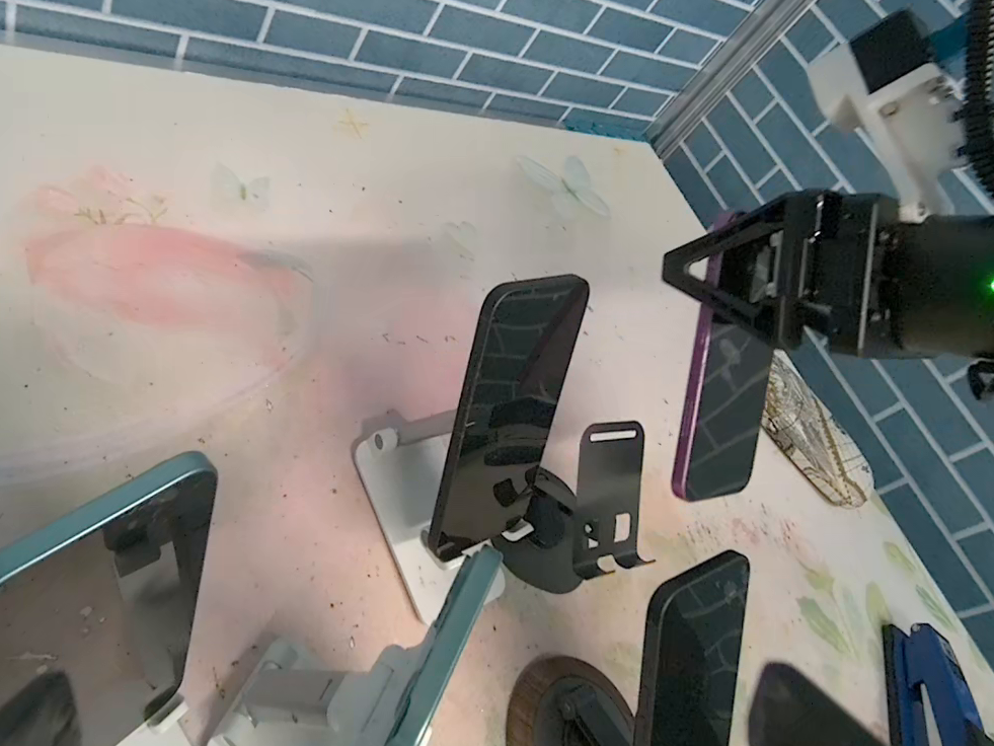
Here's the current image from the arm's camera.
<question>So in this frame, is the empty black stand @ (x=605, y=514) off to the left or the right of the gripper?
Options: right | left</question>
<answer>right</answer>
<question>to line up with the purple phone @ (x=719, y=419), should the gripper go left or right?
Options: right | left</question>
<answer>right</answer>
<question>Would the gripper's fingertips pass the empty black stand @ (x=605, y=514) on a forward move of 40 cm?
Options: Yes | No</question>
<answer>Yes</answer>
